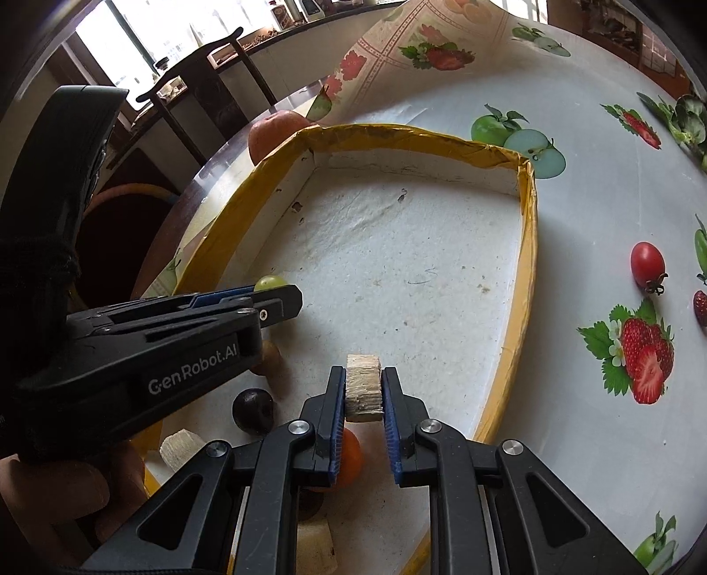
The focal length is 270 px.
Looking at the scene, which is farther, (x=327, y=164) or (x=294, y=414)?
(x=327, y=164)

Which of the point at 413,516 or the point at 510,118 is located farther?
the point at 510,118

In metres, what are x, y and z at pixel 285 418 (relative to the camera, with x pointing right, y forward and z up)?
(-0.044, 0.143, -0.066)

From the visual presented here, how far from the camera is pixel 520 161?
13.3 centimetres

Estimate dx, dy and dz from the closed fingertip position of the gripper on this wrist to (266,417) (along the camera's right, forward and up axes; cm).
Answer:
(-5.3, 0.5, -2.6)

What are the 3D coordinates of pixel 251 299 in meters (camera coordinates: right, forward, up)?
(-0.052, 0.122, 0.002)

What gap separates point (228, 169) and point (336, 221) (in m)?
0.31

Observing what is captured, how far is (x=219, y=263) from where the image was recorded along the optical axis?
173 mm

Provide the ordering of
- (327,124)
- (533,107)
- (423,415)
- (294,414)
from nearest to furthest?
(423,415) < (294,414) < (533,107) < (327,124)

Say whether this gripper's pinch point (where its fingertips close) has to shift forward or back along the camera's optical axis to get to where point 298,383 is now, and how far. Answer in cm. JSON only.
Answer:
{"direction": "forward", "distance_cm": 2.1}

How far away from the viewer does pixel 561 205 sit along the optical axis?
5.94 inches

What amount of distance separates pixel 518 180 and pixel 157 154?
1.18 m

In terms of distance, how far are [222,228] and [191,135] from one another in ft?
3.22

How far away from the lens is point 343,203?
0.20 meters

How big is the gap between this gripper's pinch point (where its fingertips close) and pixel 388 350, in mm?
24

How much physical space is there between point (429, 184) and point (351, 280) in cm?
9.4

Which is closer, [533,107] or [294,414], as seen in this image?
[294,414]

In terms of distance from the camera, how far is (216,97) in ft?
2.21

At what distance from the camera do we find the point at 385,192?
191mm

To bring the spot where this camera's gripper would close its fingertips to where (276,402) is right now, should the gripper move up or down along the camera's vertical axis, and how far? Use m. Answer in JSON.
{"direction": "down", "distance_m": 0.022}

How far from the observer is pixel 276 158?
0.603 ft

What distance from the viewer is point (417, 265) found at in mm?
162

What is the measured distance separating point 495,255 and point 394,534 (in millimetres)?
166

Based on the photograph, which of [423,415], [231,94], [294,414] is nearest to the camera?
[423,415]

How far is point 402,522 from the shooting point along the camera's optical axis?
0.10 meters

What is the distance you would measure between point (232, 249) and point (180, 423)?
138 millimetres

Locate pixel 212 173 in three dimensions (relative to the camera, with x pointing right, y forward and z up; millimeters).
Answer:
(-259, 384, 228)
